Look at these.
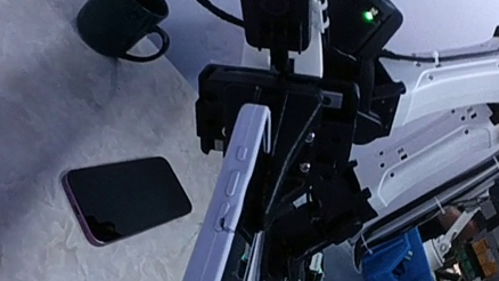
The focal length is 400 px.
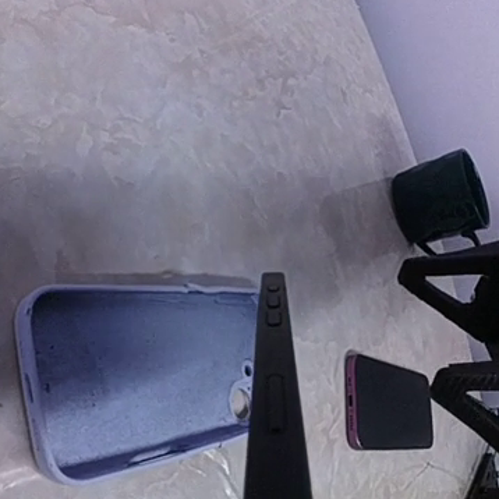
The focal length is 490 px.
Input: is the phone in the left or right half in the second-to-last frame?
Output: Left
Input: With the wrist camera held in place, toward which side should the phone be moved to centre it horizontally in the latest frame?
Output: Left
